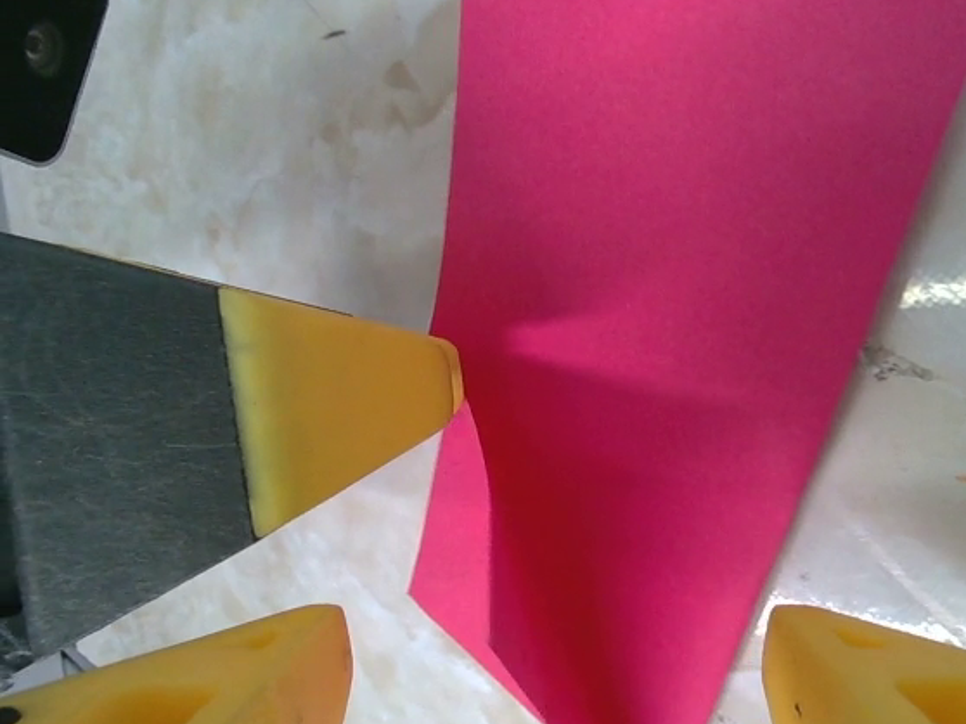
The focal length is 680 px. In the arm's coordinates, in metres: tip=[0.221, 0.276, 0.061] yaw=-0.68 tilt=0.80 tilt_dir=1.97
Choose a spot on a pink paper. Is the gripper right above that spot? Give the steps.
Pink paper: at (698, 139)
Where the gripper would land: (731, 543)
Offset right in the image ≈ -0.008 m
Offset up in the image ≈ 0.076 m
Image right, in the arm's axes = (cos(yaw), sin(yaw)) = (cos(-0.68), sin(-0.68)) = (0.778, -0.629)
Image up, in the arm's axes = (-sin(yaw), cos(yaw)) = (0.629, 0.778)
Move = offset right × image right + offset up × image up = -0.008 × (0.778, -0.629) + 0.076 × (0.629, 0.778) = (0.042, 0.064) m
New position = tip + move = (0.221, 0.276) + (0.042, 0.064) = (0.263, 0.340) m
Length of the move = √(0.042² + 0.064²) = 0.077 m
Lined up (within 0.02 m)? 0.077 ≥ 0.02, so no
